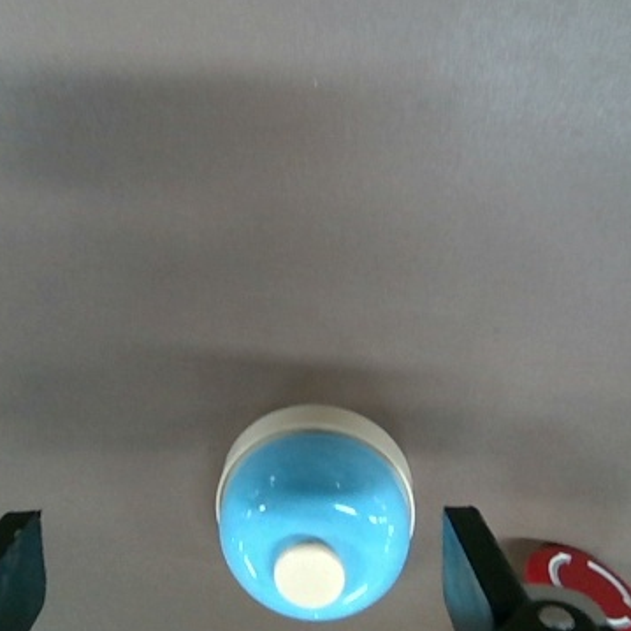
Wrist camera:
- the blue bell at (313,531), width
Give it in centimeters.
= 6
